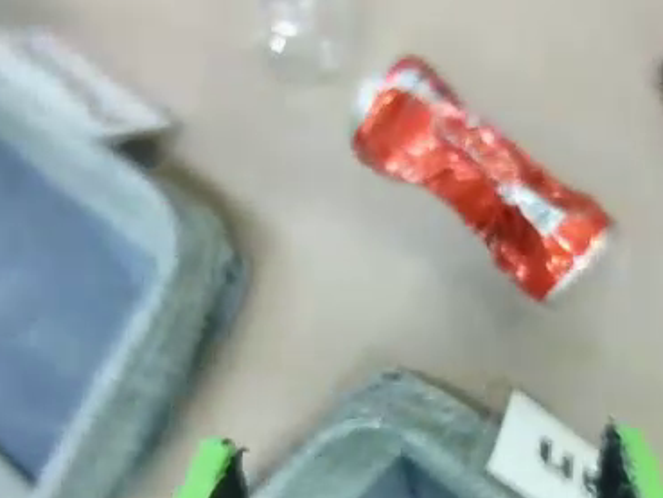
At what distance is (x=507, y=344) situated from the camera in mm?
313

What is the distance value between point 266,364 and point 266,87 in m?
0.145

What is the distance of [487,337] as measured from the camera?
31.5 cm

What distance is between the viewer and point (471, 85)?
319mm

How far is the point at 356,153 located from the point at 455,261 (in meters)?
0.073

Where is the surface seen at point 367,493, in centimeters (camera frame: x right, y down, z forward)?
(1.7, 12.5, 31.8)

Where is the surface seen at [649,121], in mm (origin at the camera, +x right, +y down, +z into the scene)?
(159, -67, 300)

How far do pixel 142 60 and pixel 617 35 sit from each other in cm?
25.9

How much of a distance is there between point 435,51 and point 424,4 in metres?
0.027

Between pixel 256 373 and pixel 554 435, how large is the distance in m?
0.155

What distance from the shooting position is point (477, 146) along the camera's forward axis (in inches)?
10.95

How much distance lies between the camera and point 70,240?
1.163 ft

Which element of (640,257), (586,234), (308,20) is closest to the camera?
(586,234)

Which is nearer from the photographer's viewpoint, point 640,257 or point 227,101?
point 640,257

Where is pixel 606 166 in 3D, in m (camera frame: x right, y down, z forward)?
(0.136, -0.043, 0.305)

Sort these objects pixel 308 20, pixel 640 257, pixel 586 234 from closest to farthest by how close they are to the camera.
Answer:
1. pixel 586 234
2. pixel 640 257
3. pixel 308 20

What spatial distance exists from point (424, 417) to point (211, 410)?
0.130m

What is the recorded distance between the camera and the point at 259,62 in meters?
0.341

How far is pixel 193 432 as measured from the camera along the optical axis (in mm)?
343

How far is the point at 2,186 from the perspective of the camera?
1.199 ft

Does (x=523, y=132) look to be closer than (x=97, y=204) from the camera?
Yes

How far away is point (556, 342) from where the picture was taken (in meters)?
0.308

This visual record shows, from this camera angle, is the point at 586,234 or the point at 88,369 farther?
the point at 88,369
